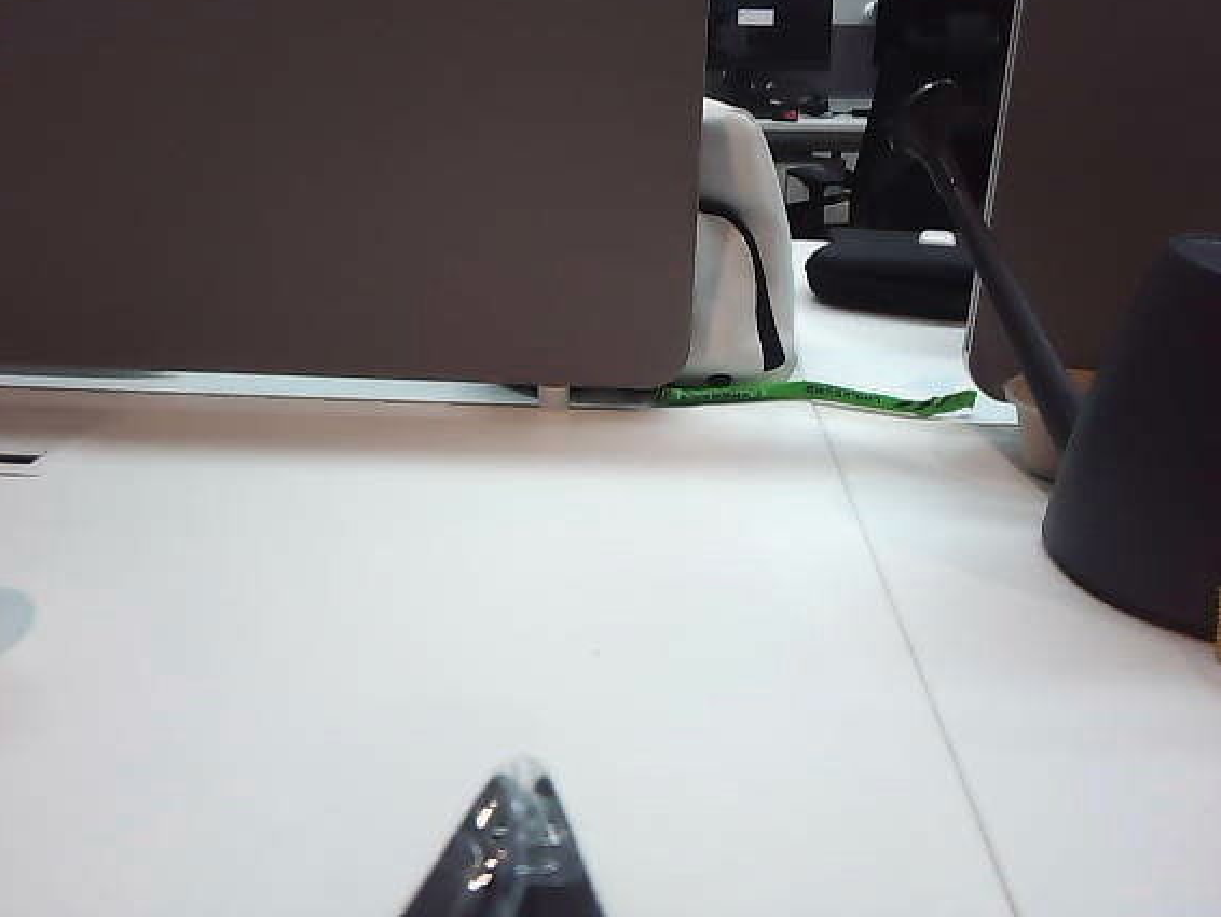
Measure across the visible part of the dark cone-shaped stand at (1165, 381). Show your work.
Actual size: about 18.1 cm
Edge pixels: (1165, 249), (1165, 626)
Apparent size = 626 - 249 = 377 px
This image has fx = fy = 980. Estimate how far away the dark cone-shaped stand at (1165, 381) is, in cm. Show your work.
Distance from the camera = focal length * actual size / apparent size = 980 * 18.1 / 377 = 47.1 cm
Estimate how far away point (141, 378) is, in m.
0.777
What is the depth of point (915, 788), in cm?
36.5
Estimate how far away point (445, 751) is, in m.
0.379
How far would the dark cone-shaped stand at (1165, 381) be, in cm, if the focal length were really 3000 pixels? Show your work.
Distance from the camera = focal length * actual size / apparent size = 3000 * 18.1 / 377 = 144.0 cm
